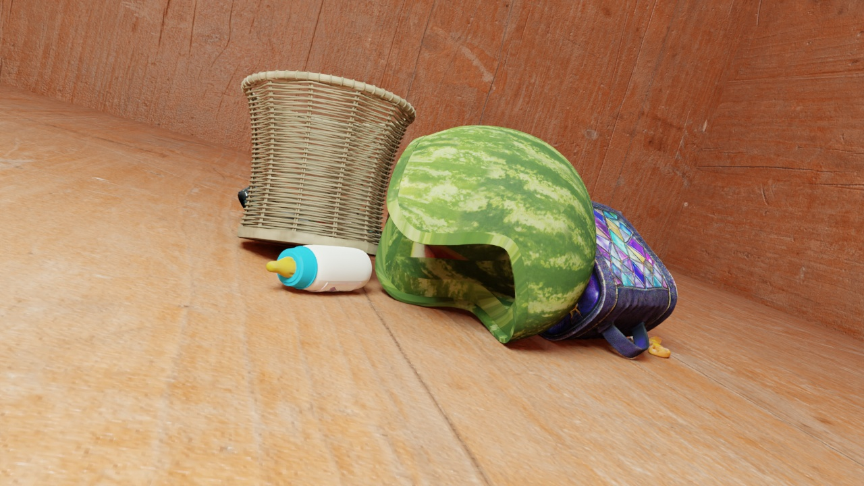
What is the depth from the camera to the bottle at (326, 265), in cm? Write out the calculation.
Edge pixels: (267, 268), (372, 268)
Real size parallel to the image plane ≈ 11.5 cm
Apparent size = 372 - 267 = 105 px
Focal length ≈ 620 px
Depth = focal length × real size / apparent size = 620 × 11.5 / 105 = 67.9 cm
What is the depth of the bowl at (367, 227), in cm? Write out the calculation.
Edge pixels: (350, 227), (383, 227)
Real size parallel to the image plane ≈ 6.4 cm
Apparent size = 383 - 350 = 33 px
Depth = focal length × real size / apparent size = 620 × 6.4 / 33 = 120.2 cm
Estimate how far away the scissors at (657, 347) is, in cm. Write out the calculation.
Edge pixels: (646, 350), (670, 350)
Real size parallel to the image plane ≈ 3.6 cm
Apparent size = 670 - 646 = 24 px
Depth = focal length × real size / apparent size = 620 × 3.6 / 24 = 93.0 cm
